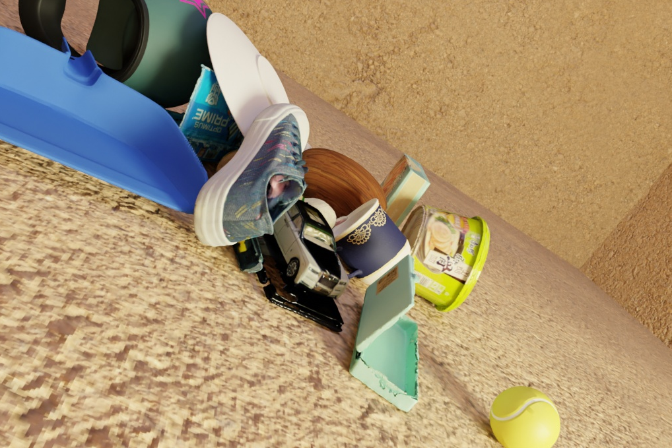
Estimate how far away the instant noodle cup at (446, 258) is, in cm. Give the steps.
Edge pixels: (445, 211), (445, 311)
Real span across the view ~ 14.4 cm
Apparent span = 311 - 211 = 100 px
Focal length ~ 610 px
Depth = focal length * real span / apparent span = 610 * 14.4 / 100 = 87.8 cm
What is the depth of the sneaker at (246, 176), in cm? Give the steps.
Edge pixels: (305, 115), (204, 244)
Real span across the view ~ 17.2 cm
Apparent span = sqrt((305 - 204)**2 + (244 - 115)**2) = 164 px
Depth = focal length * real span / apparent span = 610 * 17.2 / 164 = 64.0 cm
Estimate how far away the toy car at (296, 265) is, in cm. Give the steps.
Edge pixels: (297, 201), (340, 331)
Real span across the view ~ 14.6 cm
Apparent span = sqrt((340 - 297)**2 + (331 - 201)**2) = 137 px
Depth = focal length * real span / apparent span = 610 * 14.6 / 137 = 65.0 cm
